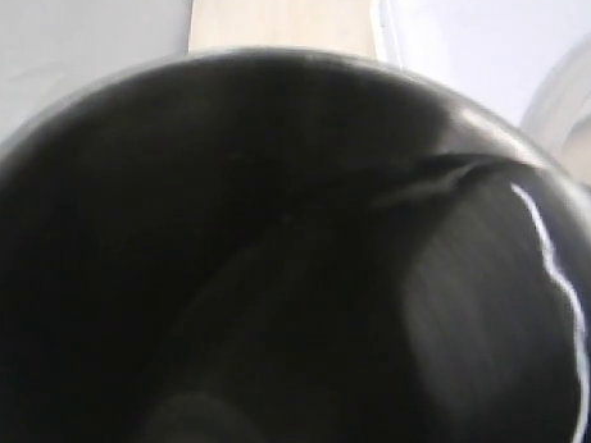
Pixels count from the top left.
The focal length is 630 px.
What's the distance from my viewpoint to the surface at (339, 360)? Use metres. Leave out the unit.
0.132
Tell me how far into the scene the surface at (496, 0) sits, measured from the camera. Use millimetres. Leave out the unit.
368
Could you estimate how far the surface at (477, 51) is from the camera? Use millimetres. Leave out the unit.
366
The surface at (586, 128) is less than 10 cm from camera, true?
No.
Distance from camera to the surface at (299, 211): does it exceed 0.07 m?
Yes.
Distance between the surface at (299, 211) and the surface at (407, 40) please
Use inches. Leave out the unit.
12.6
